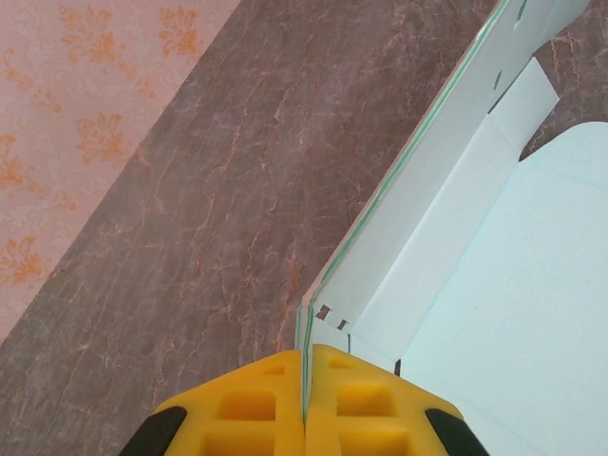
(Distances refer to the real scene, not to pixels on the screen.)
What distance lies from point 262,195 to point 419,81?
0.153 metres

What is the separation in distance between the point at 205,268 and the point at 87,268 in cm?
14.0

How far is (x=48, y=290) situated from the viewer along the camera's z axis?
366 millimetres

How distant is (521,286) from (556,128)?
10.8 centimetres

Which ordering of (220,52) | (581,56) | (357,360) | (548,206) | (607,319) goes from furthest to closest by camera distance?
(220,52) > (581,56) > (548,206) > (607,319) > (357,360)

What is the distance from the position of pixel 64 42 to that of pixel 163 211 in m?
0.168

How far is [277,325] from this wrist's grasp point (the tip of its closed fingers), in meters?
0.165

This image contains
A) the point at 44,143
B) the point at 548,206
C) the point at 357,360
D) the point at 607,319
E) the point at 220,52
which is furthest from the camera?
the point at 220,52

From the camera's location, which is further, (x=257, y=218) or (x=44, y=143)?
(x=44, y=143)

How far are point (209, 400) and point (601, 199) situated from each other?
0.757 feet

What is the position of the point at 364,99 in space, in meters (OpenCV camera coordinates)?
(0.053, -0.106, 0.306)

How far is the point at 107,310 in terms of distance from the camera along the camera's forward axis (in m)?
0.323

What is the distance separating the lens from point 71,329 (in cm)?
33.1

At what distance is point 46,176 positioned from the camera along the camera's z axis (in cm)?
34.5

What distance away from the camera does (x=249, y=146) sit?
0.336 meters

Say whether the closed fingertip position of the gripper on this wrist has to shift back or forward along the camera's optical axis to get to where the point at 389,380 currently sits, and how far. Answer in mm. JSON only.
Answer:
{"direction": "back", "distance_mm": 21}

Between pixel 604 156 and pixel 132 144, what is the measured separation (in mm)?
404

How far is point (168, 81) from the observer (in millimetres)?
408

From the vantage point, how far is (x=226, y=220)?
31.1 centimetres

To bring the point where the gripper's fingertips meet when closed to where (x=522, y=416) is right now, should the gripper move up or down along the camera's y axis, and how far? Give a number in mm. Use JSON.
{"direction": "down", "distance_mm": 55}

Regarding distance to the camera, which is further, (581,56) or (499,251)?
(581,56)

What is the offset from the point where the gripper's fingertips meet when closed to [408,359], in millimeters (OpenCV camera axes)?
(61, 40, 118)

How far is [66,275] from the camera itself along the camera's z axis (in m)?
0.363

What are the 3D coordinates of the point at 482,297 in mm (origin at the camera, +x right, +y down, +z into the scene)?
(102, 39, 207)

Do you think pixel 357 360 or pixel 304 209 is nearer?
pixel 357 360

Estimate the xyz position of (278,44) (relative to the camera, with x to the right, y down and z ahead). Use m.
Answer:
(-0.021, -0.189, 0.380)

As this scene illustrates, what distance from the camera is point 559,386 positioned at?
0.176 meters
